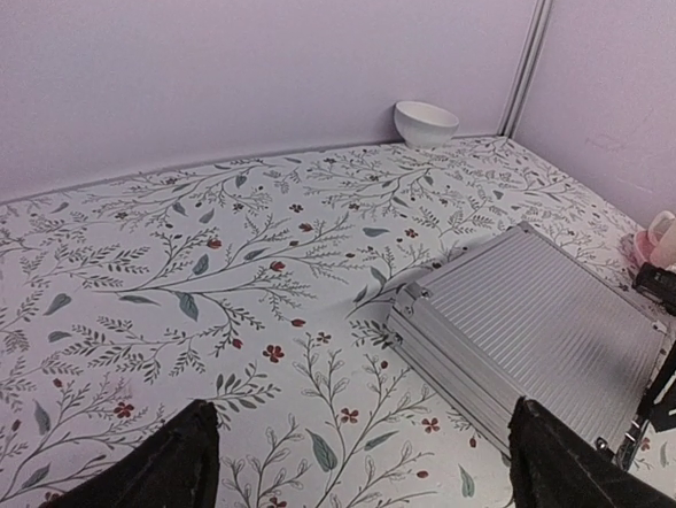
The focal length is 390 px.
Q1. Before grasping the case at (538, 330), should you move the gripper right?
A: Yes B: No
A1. A

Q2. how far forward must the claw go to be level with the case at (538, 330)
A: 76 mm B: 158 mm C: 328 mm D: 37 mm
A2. B

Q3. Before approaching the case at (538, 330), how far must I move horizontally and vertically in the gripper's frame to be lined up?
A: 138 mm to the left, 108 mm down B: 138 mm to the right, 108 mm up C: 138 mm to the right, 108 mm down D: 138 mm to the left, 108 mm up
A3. C

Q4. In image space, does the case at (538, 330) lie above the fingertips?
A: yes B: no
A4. A

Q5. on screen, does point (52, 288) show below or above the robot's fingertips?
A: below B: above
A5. B

